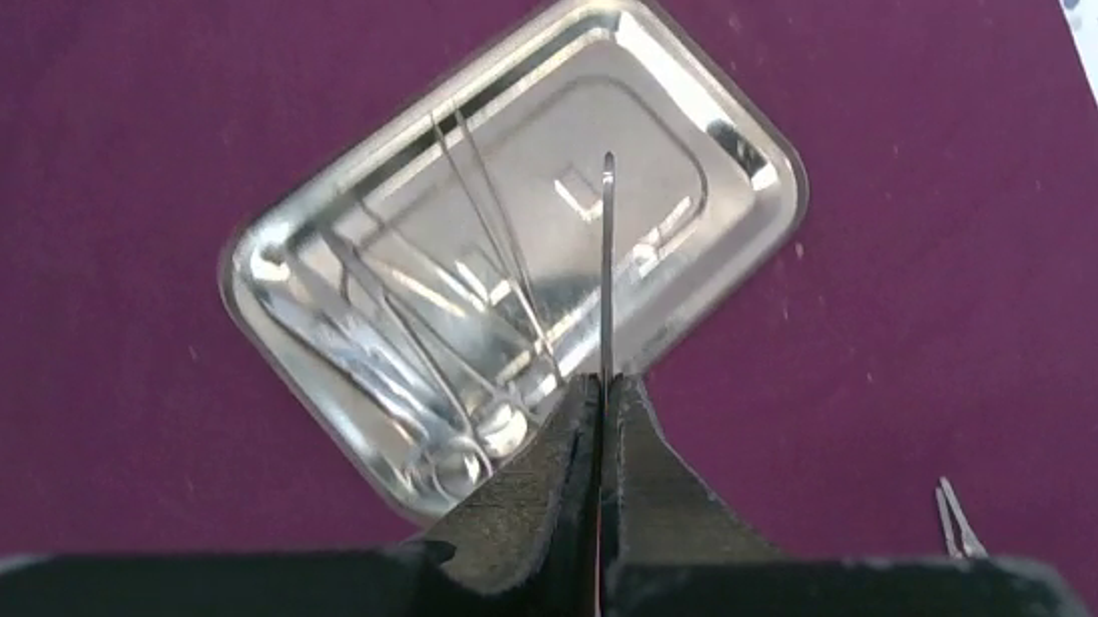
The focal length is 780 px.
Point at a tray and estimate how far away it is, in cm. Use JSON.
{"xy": [415, 287], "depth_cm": 35.5}
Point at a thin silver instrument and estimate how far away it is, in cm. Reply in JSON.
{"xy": [946, 497], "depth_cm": 36.3}
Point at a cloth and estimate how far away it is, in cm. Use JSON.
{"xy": [211, 27], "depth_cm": 37.6}
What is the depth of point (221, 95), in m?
0.368
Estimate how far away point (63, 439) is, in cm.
32.2
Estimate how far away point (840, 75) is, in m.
0.414
